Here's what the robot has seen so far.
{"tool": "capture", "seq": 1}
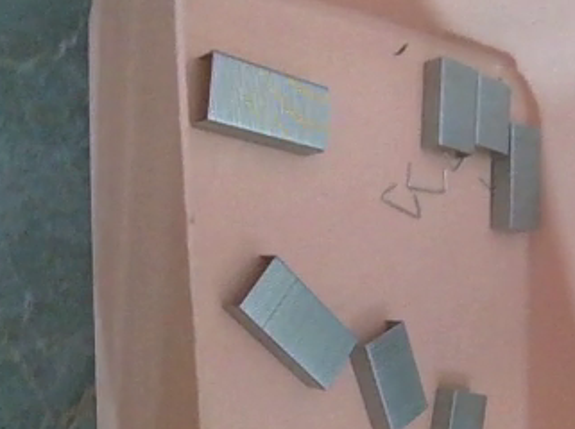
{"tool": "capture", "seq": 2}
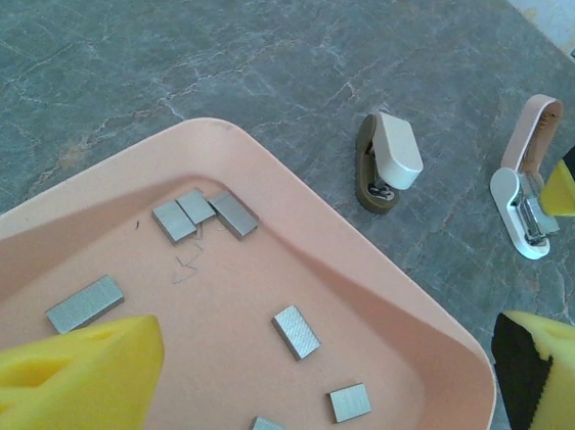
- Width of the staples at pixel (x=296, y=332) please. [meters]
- About 0.012m.
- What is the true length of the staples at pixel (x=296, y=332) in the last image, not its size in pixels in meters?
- About 0.023m.
